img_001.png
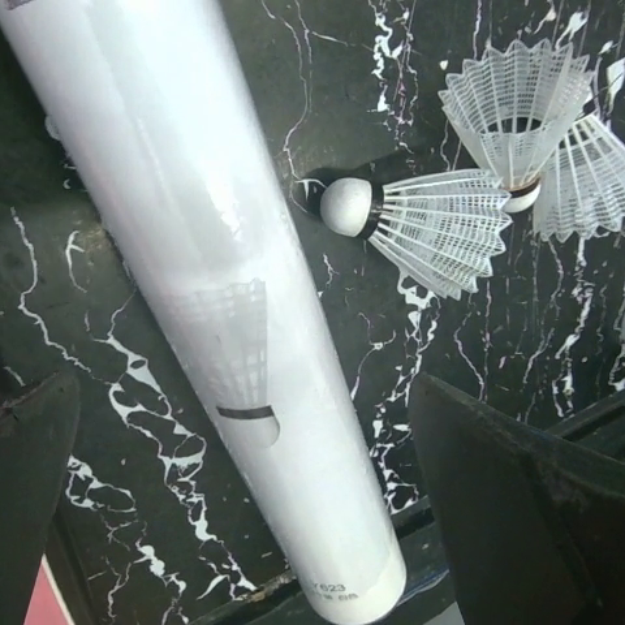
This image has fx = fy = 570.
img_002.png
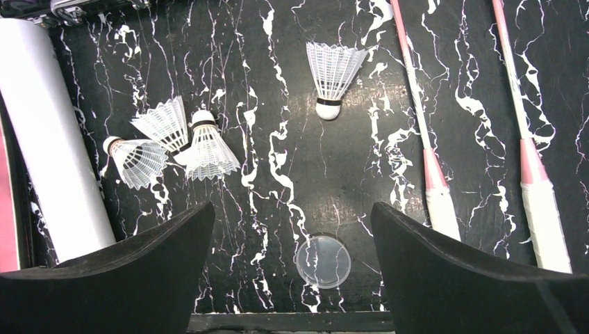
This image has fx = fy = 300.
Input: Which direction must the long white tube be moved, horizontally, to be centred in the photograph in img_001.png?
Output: Right
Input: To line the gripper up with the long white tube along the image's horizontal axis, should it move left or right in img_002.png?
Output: Left
